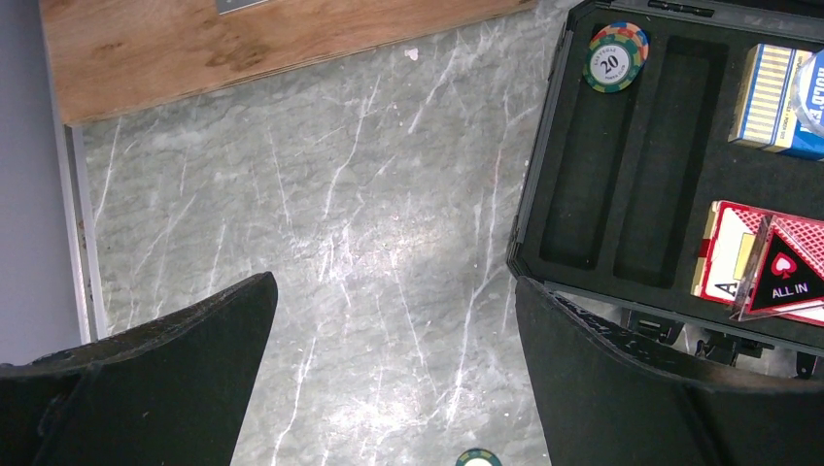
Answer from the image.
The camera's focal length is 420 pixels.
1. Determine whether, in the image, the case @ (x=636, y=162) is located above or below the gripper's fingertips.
above
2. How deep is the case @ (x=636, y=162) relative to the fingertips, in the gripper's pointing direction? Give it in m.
0.142 m
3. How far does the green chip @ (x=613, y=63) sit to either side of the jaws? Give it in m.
0.149 m to the right
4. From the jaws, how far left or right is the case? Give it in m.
0.161 m to the right
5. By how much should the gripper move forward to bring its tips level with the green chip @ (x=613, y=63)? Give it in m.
0.204 m
